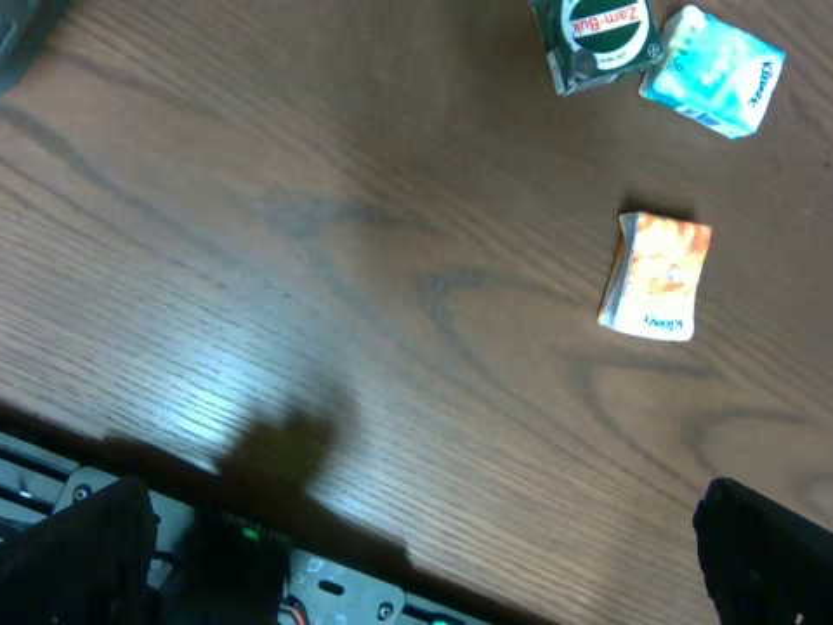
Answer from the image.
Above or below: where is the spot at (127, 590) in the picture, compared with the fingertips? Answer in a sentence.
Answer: The spot at (127, 590) appears below the fingertips in the picture.
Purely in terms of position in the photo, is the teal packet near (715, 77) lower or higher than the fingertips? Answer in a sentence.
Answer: The teal packet near (715, 77) is higher in the photo.
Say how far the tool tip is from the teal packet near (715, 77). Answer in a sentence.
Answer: Measured at the fingertips, my distance to the teal packet near (715, 77) is 34.9 centimeters.
